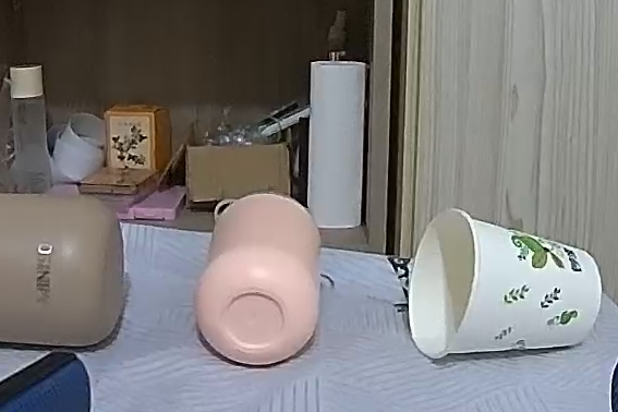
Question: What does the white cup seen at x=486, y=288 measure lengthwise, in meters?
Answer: 0.097 meters

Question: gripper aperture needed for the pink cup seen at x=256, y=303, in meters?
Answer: 0.053 meters

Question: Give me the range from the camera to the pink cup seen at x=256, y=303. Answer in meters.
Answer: 0.362 meters

